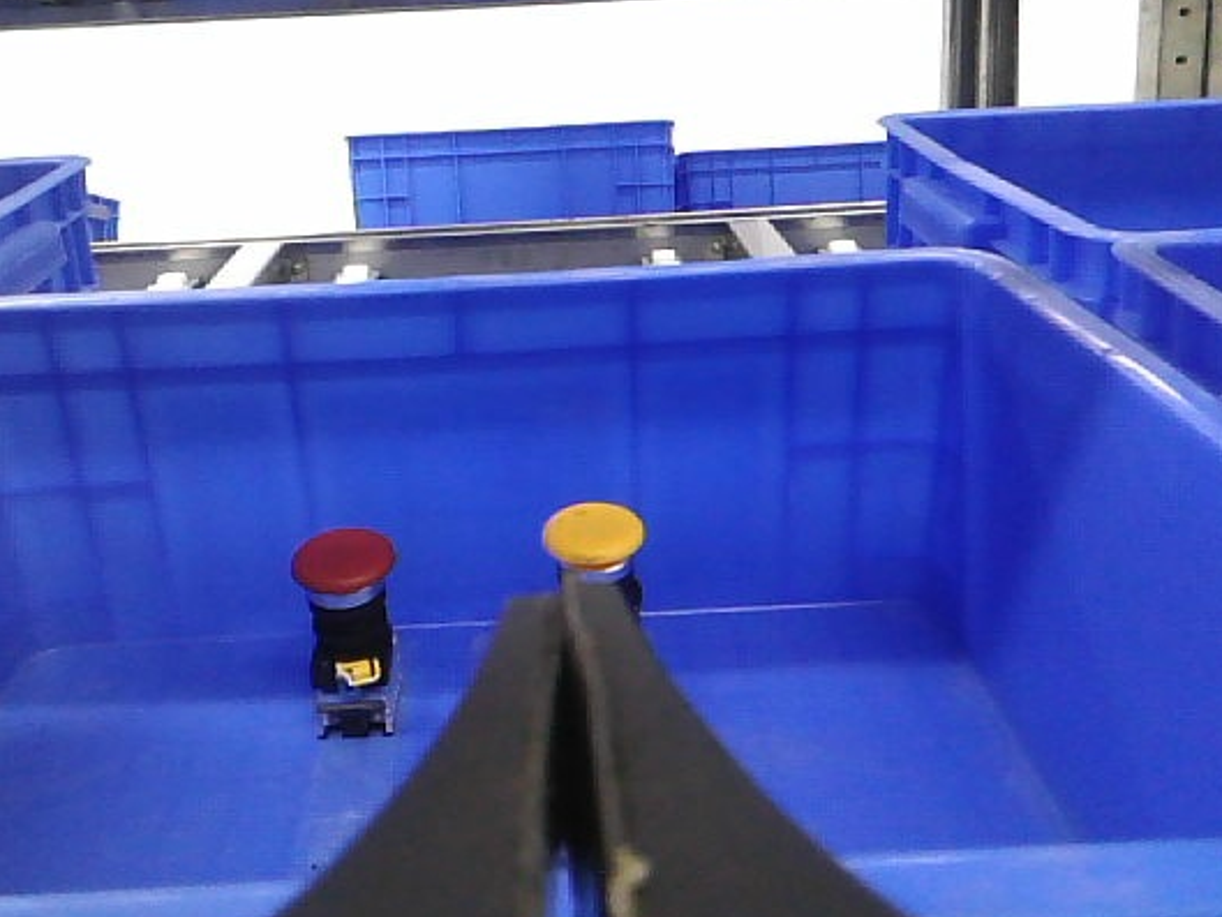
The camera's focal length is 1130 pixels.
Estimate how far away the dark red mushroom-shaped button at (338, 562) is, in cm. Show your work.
Actual span ≈ 3.7 cm
Endpoints: (294, 562), (393, 562)
Span in the image = 393 - 294 = 99 px
Distance = focal length × actual span / span in the image = 1130 × 3.7 / 99 = 42.2 cm
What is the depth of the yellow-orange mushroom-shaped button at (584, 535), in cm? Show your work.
Actual span ≈ 3.8 cm
Endpoints: (544, 535), (645, 535)
Span in the image = 645 - 544 = 101 px
Distance = focal length × actual span / span in the image = 1130 × 3.8 / 101 = 42.5 cm
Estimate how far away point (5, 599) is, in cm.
48.1
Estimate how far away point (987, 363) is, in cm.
43.8
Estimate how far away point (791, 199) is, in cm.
187.3
